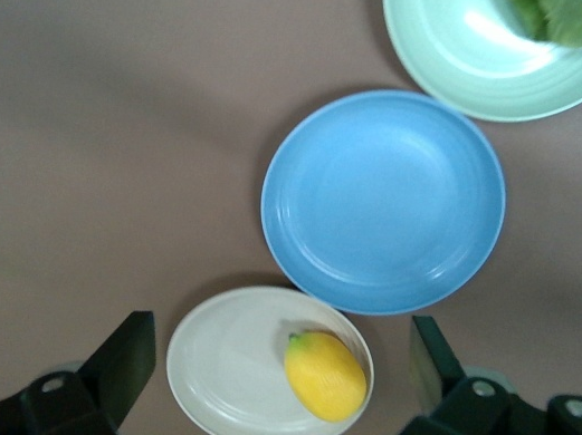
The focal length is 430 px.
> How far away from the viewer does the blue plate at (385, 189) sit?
Estimated at 14.4 in.
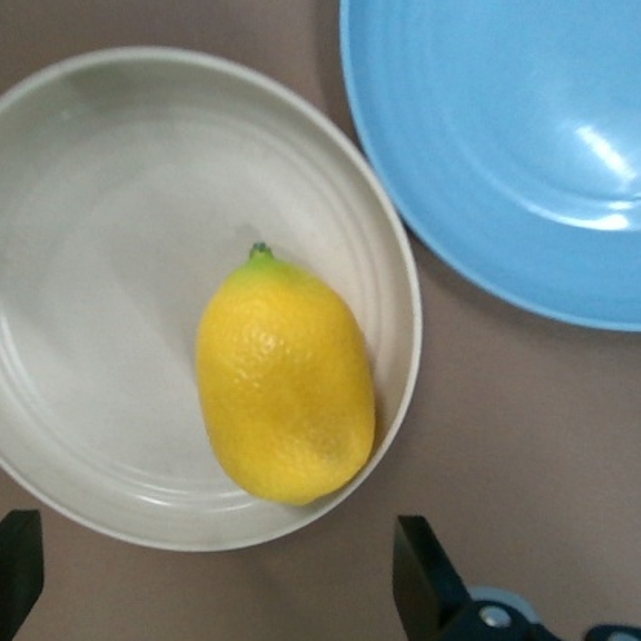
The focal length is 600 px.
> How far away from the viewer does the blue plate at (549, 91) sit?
Estimated at 7.7 in.
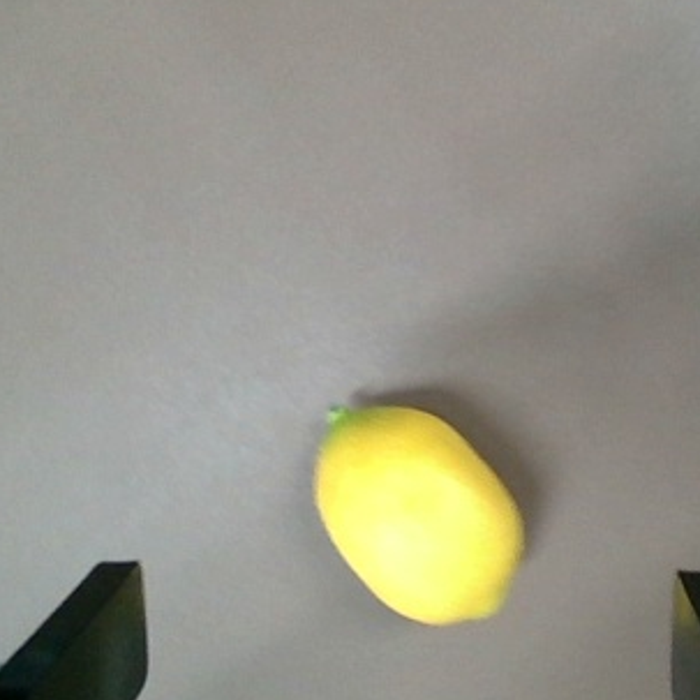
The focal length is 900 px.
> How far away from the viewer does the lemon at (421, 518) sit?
Estimated at 12.2 in.
